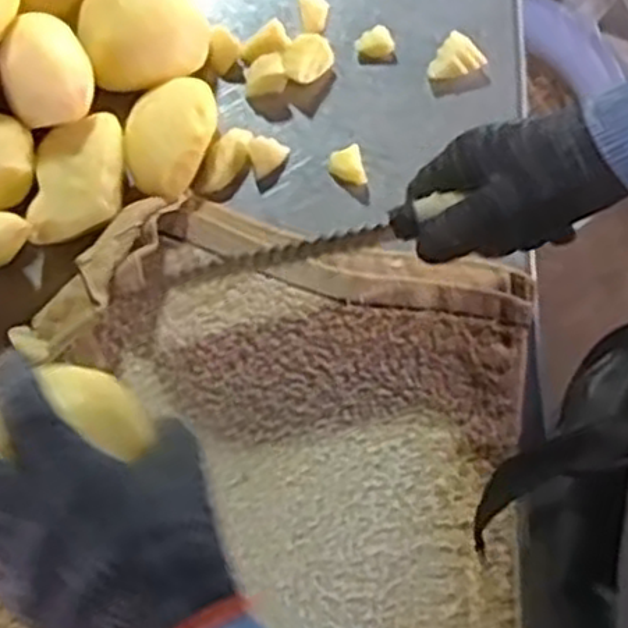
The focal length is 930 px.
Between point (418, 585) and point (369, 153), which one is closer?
point (418, 585)

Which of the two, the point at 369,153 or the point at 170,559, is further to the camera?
the point at 369,153

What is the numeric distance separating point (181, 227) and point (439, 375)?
0.177 metres

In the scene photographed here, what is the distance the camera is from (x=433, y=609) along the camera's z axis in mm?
522

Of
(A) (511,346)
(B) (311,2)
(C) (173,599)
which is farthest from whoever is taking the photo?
(B) (311,2)

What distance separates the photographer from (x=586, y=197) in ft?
1.572

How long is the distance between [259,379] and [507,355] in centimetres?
14.6

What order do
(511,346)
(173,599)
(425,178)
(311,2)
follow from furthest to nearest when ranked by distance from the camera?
1. (311,2)
2. (511,346)
3. (425,178)
4. (173,599)

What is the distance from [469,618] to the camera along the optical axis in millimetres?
522

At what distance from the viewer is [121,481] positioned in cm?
40.2

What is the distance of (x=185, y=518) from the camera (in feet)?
1.309

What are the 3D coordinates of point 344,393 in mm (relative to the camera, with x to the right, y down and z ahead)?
(17, 45, 548)

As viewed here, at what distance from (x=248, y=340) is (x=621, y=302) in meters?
0.887

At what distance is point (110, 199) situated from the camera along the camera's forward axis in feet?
1.788

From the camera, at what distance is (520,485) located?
0.424 meters

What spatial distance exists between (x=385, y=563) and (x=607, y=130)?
0.256 metres

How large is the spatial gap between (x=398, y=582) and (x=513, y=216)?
0.679ft

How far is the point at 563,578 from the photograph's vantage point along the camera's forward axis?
0.403 m

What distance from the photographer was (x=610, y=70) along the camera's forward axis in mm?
1415

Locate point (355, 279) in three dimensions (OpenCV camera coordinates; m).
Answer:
(0.025, -0.021, 0.565)

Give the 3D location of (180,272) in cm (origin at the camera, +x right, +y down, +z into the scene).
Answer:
(-8.1, -2.5, 56.0)

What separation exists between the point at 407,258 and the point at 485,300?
0.052 meters
